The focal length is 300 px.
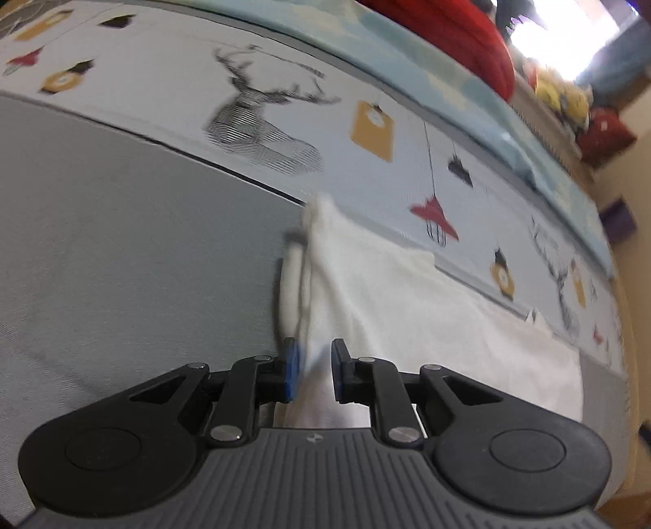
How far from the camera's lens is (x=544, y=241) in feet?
1.706

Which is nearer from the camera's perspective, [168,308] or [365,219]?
[168,308]

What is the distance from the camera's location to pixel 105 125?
0.207m

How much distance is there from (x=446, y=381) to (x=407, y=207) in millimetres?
272

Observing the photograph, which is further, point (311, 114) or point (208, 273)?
point (311, 114)

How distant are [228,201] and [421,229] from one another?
0.210 m

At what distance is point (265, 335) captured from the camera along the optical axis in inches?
7.96

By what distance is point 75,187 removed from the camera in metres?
0.176

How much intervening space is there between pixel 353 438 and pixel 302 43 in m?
0.570

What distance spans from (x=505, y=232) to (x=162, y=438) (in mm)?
526

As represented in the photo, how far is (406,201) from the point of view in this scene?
0.334m

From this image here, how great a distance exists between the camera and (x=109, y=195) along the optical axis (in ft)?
0.618

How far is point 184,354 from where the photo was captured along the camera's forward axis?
17.3 cm

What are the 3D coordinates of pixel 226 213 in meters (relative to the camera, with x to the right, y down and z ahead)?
(-0.072, -0.047, 0.227)

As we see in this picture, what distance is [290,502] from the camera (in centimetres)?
4.2

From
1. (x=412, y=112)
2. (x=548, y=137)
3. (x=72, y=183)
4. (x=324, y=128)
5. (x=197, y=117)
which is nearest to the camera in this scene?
(x=72, y=183)

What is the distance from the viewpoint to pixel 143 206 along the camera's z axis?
19.8 centimetres

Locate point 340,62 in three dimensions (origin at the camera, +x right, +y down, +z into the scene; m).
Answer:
(0.039, -0.366, 0.435)

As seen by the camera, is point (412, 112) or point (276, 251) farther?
point (412, 112)

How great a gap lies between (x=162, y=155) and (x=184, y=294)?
128 millimetres

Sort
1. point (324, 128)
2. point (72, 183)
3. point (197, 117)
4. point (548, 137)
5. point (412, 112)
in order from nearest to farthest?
point (72, 183) < point (197, 117) < point (324, 128) < point (412, 112) < point (548, 137)

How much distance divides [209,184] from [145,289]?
0.336 ft

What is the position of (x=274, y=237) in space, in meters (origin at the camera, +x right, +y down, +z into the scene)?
(-0.034, -0.029, 0.238)
